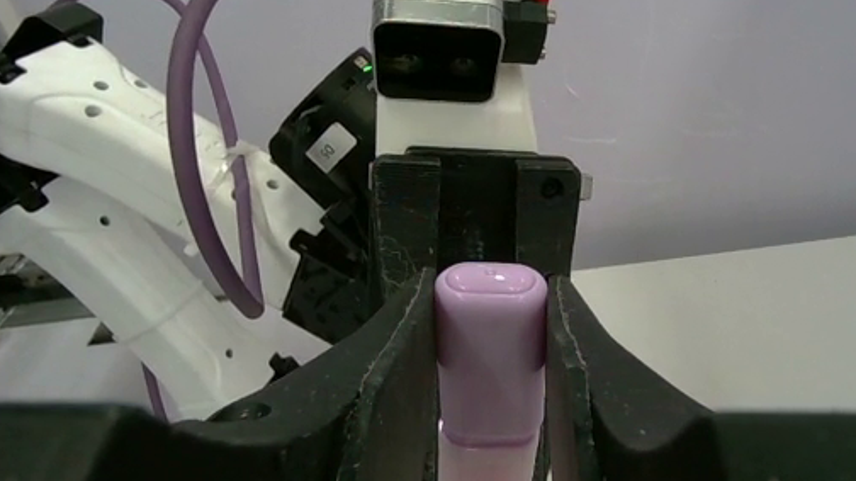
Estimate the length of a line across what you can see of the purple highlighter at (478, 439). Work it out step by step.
Real span ≈ 2.2 cm
Endpoints: (439, 439), (538, 440)
Apparent span = √((538 - 439)² + (440 - 439)²) = 99 px
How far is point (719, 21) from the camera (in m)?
0.677
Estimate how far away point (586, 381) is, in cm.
8.8
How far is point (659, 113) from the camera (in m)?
0.732
